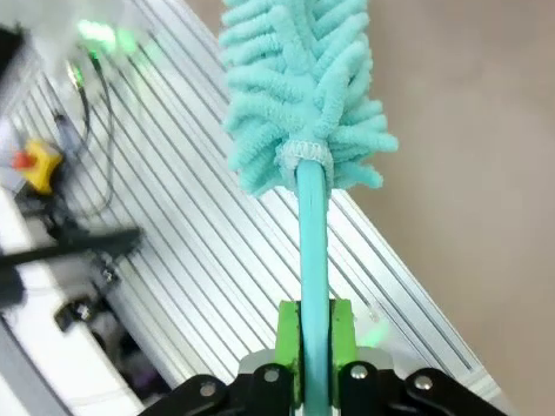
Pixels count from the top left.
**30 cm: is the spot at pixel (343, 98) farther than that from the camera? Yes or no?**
No

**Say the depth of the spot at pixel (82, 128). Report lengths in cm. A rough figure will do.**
74 cm

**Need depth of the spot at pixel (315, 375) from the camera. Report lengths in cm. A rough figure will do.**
12 cm

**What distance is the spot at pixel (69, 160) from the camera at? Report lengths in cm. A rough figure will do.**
75 cm

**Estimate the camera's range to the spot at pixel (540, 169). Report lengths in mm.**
387 mm

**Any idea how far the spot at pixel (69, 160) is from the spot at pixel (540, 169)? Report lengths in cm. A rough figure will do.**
77 cm

